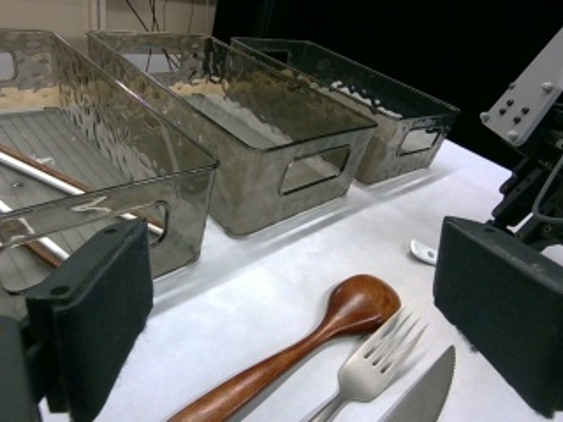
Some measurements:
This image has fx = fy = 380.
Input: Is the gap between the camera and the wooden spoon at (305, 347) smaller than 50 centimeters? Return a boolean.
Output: True
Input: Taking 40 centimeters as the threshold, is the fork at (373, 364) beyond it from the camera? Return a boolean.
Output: False
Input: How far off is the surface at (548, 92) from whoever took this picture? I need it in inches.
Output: 9.9 inches from the camera.
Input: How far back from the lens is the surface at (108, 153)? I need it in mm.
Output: Approximately 318 millimeters.
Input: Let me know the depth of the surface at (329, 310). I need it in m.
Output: Depth: 0.242 meters.
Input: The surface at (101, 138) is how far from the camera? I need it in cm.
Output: Roughly 31.9 centimeters.
